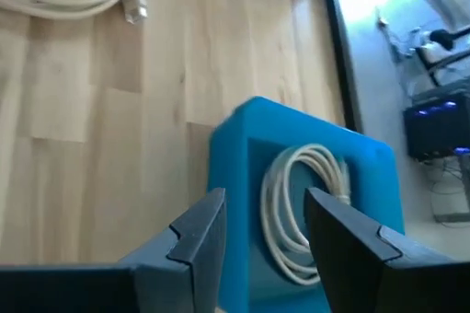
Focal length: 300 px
[request] Depth to the blue bin near (265, 128), please. Give it in inches. A rough figure will do. Don't use digits.
[reply] twelve inches
